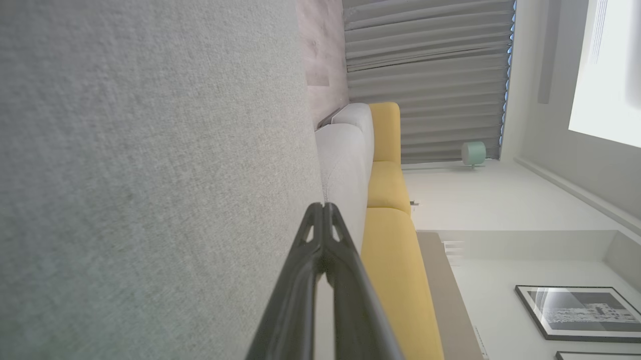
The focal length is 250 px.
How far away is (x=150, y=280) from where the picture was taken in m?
0.115

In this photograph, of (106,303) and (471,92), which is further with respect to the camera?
(471,92)

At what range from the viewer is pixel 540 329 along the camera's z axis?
4.362 ft

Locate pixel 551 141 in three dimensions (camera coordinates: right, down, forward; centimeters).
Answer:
(258.5, -54.9, 263.1)

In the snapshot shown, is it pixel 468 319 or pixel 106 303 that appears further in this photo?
pixel 468 319

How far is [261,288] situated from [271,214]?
0.063m

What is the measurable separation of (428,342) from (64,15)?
1047 millimetres

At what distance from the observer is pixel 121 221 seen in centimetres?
10.3

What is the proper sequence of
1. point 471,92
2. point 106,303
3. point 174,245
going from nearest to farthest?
1. point 106,303
2. point 174,245
3. point 471,92

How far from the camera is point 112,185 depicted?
0.328ft

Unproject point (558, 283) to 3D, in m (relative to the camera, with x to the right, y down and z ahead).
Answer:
(1.645, 0.644, 1.612)

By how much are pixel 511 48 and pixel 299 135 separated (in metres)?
3.810

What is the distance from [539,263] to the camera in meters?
1.814

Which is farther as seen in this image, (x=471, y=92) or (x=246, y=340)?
(x=471, y=92)

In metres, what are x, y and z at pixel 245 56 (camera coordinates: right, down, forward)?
(-0.060, -0.108, 0.194)

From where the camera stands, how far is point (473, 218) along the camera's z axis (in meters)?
2.039

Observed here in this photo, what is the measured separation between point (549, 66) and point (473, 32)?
92.9cm

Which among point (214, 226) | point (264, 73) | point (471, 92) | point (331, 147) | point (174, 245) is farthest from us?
point (471, 92)

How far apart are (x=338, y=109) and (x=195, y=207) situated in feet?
8.476

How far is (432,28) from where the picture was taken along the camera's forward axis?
9.669 feet

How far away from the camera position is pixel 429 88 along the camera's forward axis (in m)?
3.207

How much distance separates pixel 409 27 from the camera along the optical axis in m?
2.999

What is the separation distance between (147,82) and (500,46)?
12.958 feet
